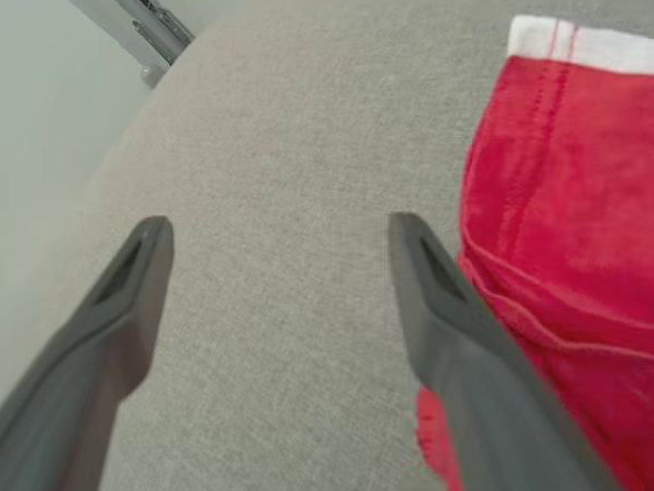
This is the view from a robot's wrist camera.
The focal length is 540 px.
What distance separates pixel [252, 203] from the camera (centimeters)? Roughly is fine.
33 centimeters.
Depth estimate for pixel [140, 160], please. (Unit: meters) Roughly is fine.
0.47 meters.
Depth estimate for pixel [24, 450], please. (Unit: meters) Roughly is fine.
0.06 meters.
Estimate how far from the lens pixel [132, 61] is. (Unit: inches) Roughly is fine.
36 inches.
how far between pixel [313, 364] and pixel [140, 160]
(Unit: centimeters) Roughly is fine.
30 centimeters.
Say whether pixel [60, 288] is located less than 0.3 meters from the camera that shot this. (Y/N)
N.
